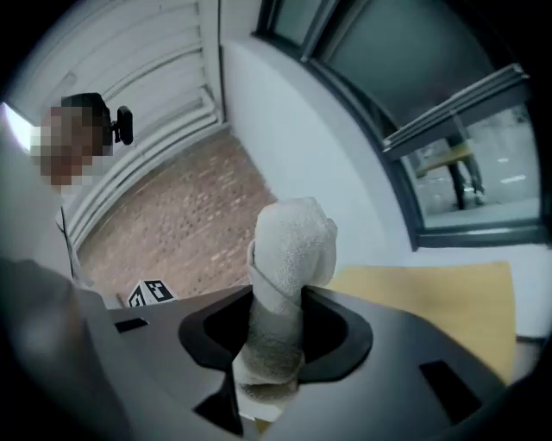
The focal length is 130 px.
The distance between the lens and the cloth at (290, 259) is 3.8 inches.
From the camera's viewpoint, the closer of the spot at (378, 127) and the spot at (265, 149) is the spot at (378, 127).
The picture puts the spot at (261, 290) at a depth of 3.5 inches.
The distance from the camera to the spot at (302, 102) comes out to 22.0 inches.
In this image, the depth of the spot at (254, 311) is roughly 3.4 inches.
